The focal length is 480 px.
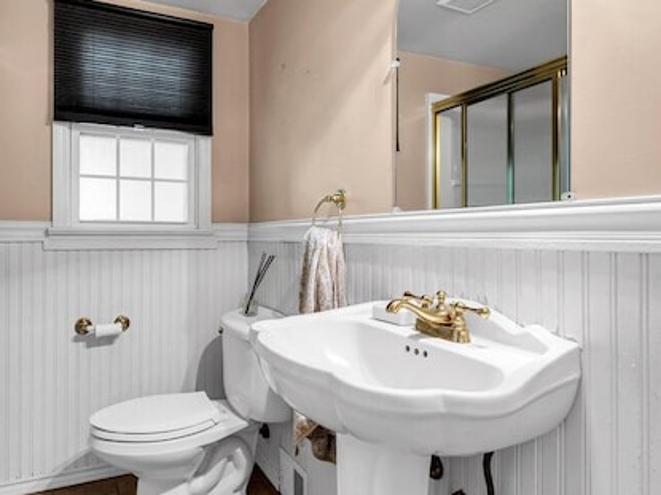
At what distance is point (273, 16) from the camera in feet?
7.17

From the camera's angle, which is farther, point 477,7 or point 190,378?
point 190,378

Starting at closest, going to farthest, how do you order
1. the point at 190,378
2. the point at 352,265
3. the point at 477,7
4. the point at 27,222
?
the point at 477,7
the point at 352,265
the point at 27,222
the point at 190,378

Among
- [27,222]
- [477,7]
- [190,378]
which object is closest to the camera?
[477,7]

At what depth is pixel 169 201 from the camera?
2362 millimetres

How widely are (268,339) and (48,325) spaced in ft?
4.65

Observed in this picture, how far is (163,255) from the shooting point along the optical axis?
223 centimetres

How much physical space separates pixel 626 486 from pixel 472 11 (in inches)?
40.8

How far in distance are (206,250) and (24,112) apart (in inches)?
39.6

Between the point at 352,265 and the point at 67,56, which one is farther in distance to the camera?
the point at 67,56

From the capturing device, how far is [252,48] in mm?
2426

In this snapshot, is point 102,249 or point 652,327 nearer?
point 652,327

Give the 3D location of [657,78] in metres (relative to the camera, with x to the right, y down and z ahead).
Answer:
(0.52, -0.27, 0.83)

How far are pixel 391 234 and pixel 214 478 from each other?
3.99 feet

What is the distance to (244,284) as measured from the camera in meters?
2.44

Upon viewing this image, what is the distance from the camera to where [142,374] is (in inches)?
86.1

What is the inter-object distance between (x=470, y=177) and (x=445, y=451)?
2.12ft

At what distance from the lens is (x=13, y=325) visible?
6.27ft

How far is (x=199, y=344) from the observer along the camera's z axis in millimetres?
2330

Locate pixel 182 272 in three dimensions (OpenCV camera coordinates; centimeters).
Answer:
(-73, 12, 228)

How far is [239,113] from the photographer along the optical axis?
2.46 meters

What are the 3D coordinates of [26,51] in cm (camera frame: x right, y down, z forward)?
(-132, -85, 194)

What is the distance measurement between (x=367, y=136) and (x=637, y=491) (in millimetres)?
1109
